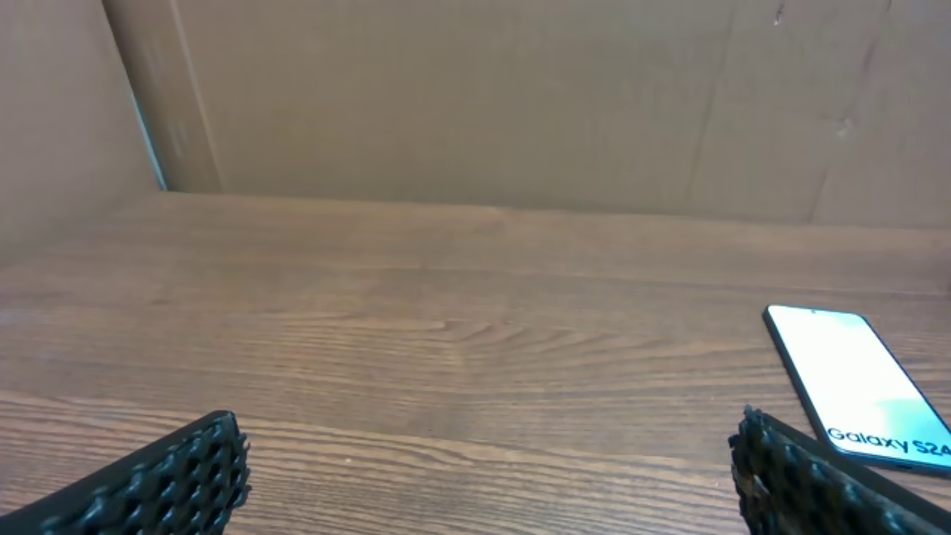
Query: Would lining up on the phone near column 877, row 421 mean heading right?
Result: Yes.
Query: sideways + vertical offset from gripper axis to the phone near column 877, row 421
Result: 25.4 centimetres to the right; 14.8 centimetres down.
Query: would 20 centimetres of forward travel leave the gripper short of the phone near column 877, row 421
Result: No.
